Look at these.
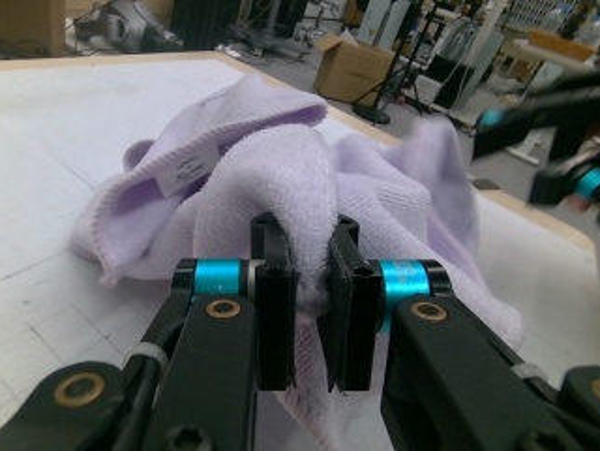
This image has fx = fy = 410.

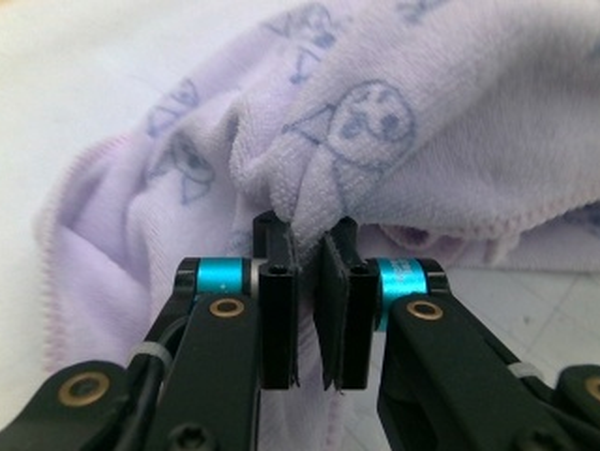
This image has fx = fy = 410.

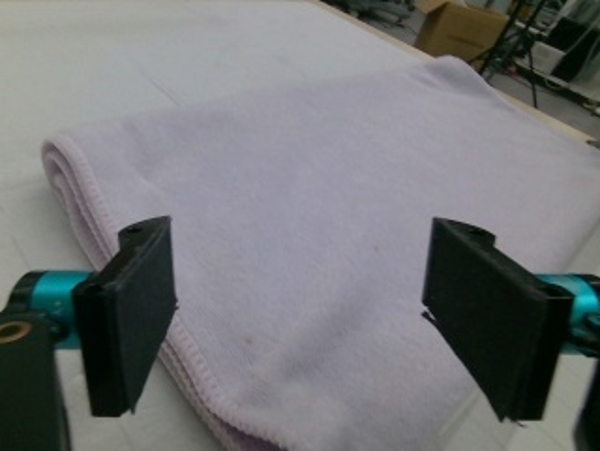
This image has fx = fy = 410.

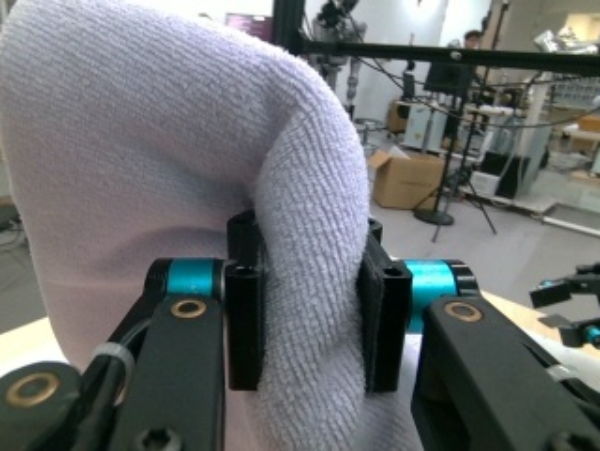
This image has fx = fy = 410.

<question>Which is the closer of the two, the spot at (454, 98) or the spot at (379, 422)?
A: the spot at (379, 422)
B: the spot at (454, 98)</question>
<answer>A</answer>
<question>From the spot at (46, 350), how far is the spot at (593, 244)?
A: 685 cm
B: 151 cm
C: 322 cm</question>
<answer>C</answer>
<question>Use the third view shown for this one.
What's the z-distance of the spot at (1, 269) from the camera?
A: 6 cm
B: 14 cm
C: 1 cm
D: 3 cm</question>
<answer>B</answer>
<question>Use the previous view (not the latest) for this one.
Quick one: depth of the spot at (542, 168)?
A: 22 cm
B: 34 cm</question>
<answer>B</answer>
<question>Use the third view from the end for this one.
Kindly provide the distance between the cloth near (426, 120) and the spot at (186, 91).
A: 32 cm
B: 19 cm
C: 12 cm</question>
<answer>C</answer>
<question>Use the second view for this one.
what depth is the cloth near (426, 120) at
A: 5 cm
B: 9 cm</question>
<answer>B</answer>
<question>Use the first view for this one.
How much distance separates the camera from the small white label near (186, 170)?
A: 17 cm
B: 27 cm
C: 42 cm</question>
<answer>A</answer>
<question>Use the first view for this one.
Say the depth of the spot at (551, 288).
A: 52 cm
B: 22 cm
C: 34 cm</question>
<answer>C</answer>
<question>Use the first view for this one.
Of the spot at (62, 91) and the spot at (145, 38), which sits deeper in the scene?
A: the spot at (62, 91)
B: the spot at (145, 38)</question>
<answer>B</answer>
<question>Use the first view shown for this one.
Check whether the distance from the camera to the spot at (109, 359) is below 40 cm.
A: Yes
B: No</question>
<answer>A</answer>
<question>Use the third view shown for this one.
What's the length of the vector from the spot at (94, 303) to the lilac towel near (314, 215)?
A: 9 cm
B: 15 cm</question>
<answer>B</answer>
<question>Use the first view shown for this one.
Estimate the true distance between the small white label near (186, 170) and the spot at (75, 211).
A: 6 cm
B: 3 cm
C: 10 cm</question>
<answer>C</answer>
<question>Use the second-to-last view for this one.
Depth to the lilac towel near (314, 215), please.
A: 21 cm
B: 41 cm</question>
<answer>A</answer>
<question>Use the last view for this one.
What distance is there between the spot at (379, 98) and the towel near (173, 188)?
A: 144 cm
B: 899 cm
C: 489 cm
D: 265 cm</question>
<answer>C</answer>
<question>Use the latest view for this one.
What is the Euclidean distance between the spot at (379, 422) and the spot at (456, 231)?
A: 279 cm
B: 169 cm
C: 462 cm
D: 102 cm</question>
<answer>A</answer>
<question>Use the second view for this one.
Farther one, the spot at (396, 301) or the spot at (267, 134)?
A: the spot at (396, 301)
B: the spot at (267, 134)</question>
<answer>B</answer>
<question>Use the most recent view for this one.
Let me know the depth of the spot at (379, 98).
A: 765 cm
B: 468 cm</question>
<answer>B</answer>
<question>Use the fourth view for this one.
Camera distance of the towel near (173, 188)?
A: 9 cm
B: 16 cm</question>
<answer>A</answer>
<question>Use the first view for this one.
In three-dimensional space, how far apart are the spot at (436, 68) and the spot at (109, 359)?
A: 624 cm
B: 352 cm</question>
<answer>B</answer>
